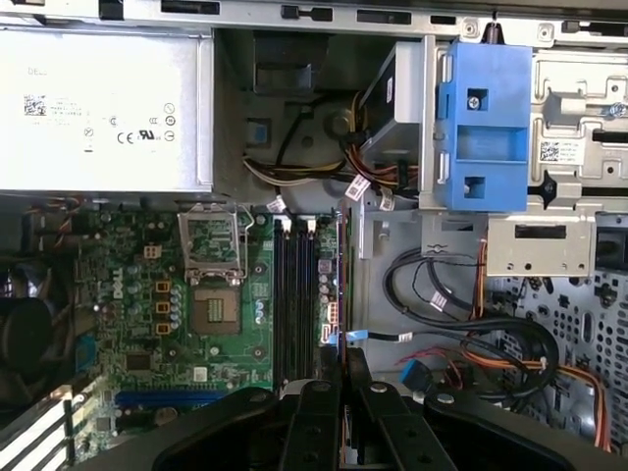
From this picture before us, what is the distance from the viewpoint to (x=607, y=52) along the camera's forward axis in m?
0.200

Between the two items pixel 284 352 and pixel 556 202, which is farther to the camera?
pixel 284 352

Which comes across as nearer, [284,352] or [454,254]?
[454,254]

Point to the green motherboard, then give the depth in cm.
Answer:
(148,293), 33.5 cm

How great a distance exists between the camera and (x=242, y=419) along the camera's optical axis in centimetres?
9.5

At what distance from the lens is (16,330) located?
226 millimetres

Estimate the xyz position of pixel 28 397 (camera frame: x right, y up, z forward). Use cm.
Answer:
(-17.7, -9.8, 23.8)

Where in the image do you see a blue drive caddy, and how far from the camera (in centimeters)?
(481, 128), 19.1 centimeters

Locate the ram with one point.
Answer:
(340, 279)

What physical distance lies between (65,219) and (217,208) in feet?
0.372

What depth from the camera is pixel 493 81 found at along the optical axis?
189 millimetres

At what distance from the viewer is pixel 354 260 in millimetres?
354

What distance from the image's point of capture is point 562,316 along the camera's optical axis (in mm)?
291

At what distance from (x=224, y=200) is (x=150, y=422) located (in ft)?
0.706

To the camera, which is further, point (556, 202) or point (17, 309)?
point (17, 309)

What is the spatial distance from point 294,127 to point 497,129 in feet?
0.625

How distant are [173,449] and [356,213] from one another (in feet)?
0.930

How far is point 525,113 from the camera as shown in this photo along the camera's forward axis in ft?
0.624

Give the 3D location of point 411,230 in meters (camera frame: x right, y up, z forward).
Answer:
(0.089, 0.009, 0.357)

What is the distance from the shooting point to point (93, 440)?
1.122 ft
